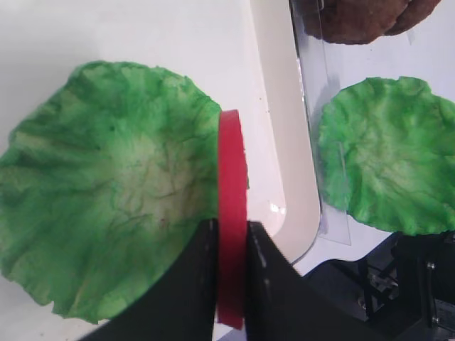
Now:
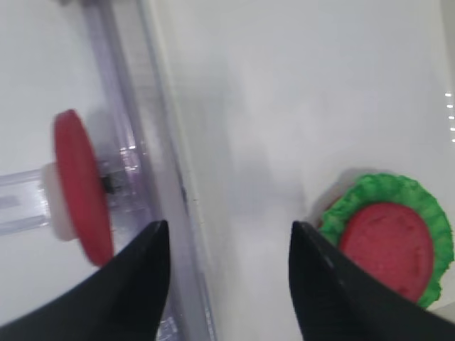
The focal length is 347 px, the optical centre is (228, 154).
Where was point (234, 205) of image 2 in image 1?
out of view
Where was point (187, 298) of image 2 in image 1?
out of view
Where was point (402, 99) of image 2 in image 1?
out of view
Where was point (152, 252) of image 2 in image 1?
on the gripper
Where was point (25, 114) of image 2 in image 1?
out of view
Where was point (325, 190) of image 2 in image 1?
[43, 102]
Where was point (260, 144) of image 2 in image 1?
out of view
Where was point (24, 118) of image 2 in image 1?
out of view
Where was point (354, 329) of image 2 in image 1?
on the gripper
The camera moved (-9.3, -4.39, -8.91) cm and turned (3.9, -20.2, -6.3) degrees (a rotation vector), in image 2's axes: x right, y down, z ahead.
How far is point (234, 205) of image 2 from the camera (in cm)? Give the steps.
In image 1: out of view, so can't triangulate
Depth by eye ≈ 24.3 cm
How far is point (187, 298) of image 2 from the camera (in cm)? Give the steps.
In image 1: out of view, so can't triangulate
Depth by eye ≈ 23.8 cm
